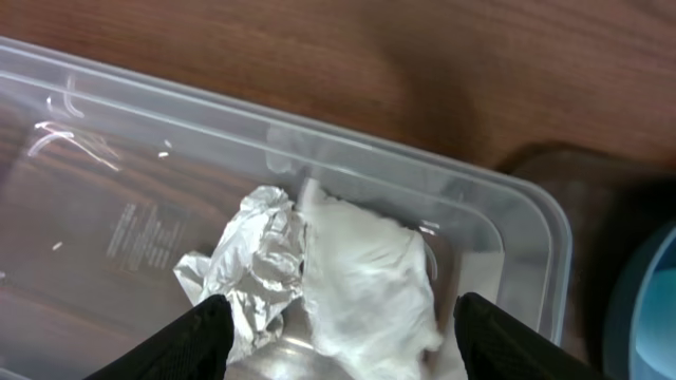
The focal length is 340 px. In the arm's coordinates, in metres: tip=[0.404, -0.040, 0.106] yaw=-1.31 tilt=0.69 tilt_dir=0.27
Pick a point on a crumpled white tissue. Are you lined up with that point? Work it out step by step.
Crumpled white tissue: at (359, 276)
Going straight down, the gripper lands at: (339, 294)
Offset right in the image ≈ 0.011 m
Offset up in the image ≈ 0.010 m
Image right, in the arm's axes = (cos(yaw), sin(yaw)) = (cos(-1.31), sin(-1.31)) = (0.258, -0.966)
Image up, in the arm's axes = (-sin(yaw), cos(yaw)) = (0.966, 0.258)
Move = offset right × image right + offset up × image up = 0.011 × (0.258, -0.966) + 0.010 × (0.966, 0.258) = (0.012, -0.008) m
New position = tip + move = (0.404, -0.040) + (0.012, -0.008) = (0.416, -0.048) m
Distance to move = √(0.012² + (-0.008)²) = 0.014 m
Lined up (within 0.02 m)? 0.014 < 0.02, so yes
